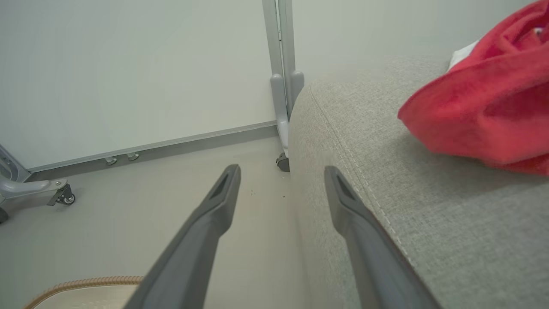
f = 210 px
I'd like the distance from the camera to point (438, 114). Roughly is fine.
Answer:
That's 103 mm.
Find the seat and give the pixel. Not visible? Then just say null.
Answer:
(450, 206)
